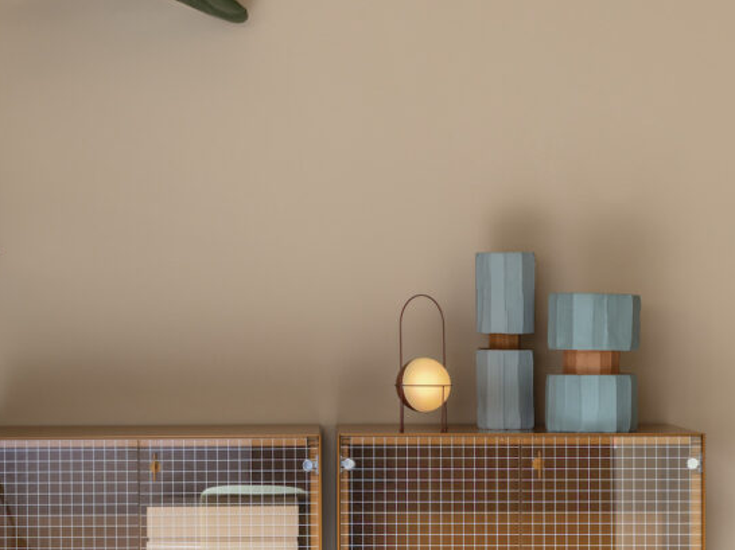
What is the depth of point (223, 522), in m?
2.703
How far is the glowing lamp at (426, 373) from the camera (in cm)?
277.7
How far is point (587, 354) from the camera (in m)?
2.748
